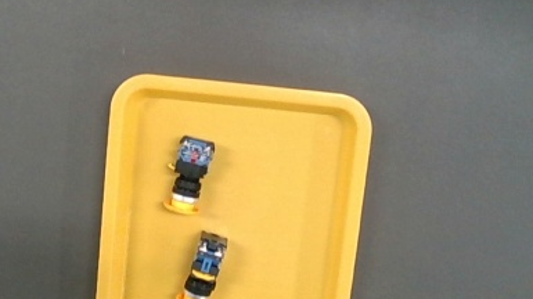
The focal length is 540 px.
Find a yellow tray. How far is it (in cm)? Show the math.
Pixel: (298, 169)
Edge pixels: (101, 225), (357, 254)
Apparent size = sqrt((357 - 101)**2 + (254 - 225)**2) = 258 px
Real size ~ 27.0 cm
Depth = focal length * real size / apparent size = 540 * 27.0 / 258 = 56.5 cm
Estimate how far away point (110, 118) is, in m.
0.548
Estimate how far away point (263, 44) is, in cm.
56.6
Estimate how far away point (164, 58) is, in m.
0.572
